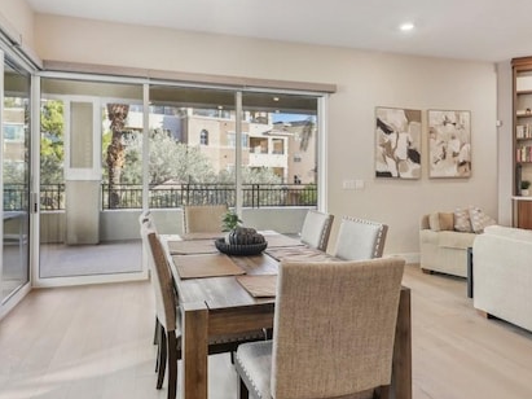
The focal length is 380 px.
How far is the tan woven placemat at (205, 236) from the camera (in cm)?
296.3
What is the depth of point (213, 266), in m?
2.07
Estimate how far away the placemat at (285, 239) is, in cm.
278.0
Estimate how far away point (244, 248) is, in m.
2.34
